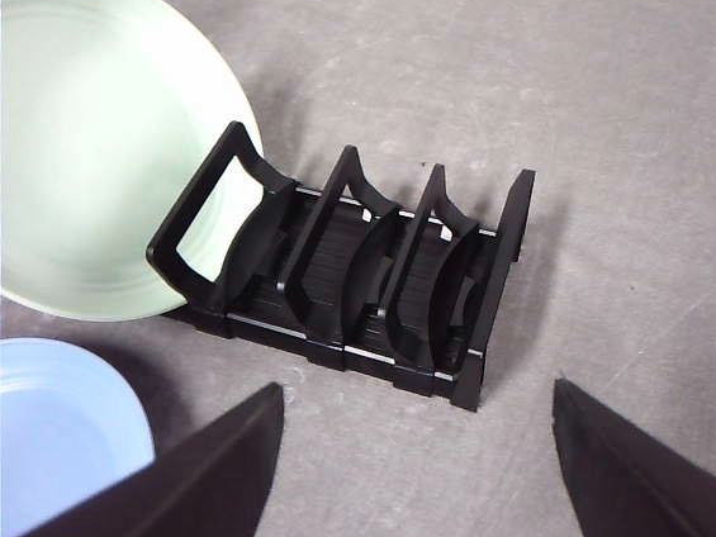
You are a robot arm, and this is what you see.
Question: Getting the blue plate near column 74, row 426 to the black rack near column 361, row 284 means moving it which way on screen, right or left?
Answer: Right

Question: With respect to the picture, does the blue plate near column 74, row 426 head down or up to reach the black rack near column 361, row 284?
Answer: Up

